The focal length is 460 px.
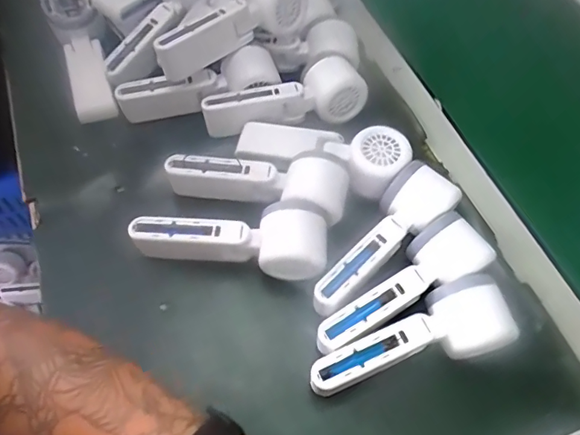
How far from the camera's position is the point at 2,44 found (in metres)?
0.52

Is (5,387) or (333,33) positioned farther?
(333,33)

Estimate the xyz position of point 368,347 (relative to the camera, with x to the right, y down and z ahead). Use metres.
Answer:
(0.060, 0.099, 0.354)

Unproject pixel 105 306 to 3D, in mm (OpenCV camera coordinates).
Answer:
(-172, 83, 430)

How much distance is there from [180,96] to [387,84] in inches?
8.90

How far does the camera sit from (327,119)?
0.49 metres

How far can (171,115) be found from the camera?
489mm

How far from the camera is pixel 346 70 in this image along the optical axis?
46.3cm

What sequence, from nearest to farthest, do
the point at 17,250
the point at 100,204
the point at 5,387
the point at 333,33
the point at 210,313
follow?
1. the point at 5,387
2. the point at 210,313
3. the point at 100,204
4. the point at 333,33
5. the point at 17,250

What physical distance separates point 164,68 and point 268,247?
0.23 meters

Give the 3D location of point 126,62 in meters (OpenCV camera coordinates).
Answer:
(-0.169, -0.160, 0.478)

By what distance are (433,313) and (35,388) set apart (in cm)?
28.9

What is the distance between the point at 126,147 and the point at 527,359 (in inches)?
16.65

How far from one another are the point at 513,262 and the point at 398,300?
5.31 inches

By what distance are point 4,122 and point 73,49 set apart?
10.53 inches

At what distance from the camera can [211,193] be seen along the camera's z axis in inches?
17.40

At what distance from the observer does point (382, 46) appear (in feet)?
1.80

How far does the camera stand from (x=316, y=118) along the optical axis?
0.49 m

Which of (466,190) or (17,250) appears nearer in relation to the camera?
(466,190)

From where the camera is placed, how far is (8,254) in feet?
2.85

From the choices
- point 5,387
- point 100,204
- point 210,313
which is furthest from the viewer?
point 100,204

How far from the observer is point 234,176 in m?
0.42

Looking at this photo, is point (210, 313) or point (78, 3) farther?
point (78, 3)
